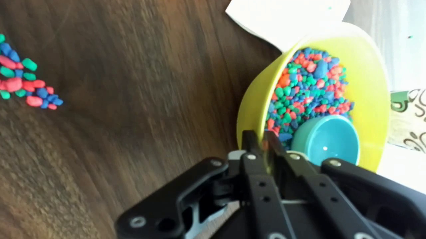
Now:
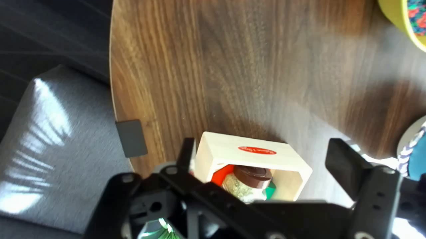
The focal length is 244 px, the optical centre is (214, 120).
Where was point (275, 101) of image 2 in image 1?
out of view
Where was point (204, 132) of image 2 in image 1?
out of view
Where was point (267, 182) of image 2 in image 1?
out of view
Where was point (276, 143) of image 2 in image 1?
out of view
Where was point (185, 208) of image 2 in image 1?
on the gripper
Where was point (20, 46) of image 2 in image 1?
out of view
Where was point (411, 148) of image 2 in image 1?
out of view
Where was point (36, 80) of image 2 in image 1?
out of view
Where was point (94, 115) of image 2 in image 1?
out of view
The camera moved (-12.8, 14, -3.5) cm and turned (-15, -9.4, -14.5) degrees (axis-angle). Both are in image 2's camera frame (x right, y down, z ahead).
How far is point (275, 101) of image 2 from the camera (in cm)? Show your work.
Match in image 1: out of view, so can't triangulate
Estimated depth ≈ 32.2 cm
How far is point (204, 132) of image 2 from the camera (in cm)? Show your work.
Match in image 1: out of view, so can't triangulate
Estimated depth ≈ 31.6 cm
